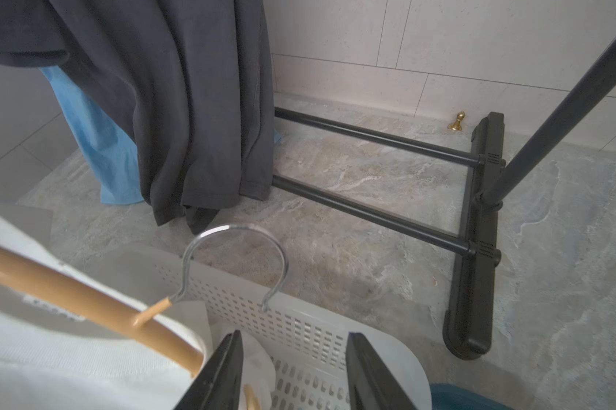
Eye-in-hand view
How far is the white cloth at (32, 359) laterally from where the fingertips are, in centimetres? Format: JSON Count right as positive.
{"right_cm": -13.0}
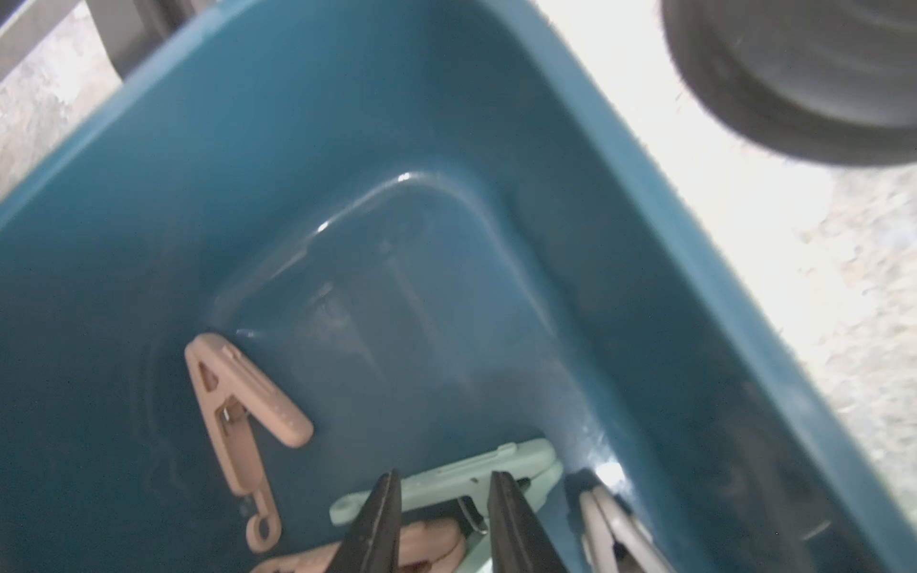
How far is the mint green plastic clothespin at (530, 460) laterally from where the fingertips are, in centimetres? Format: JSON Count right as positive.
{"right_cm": 2.6}
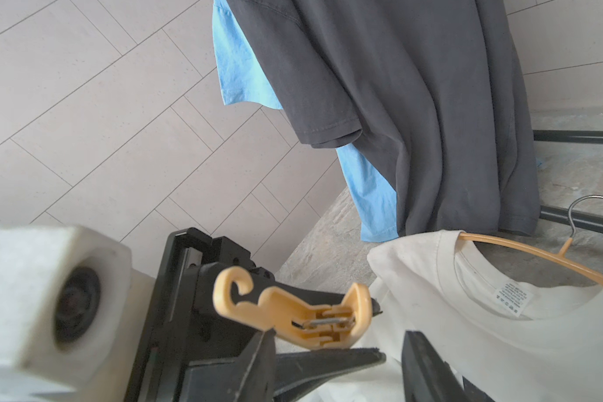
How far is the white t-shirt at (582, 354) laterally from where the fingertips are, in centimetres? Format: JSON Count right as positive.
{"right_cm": 20.2}
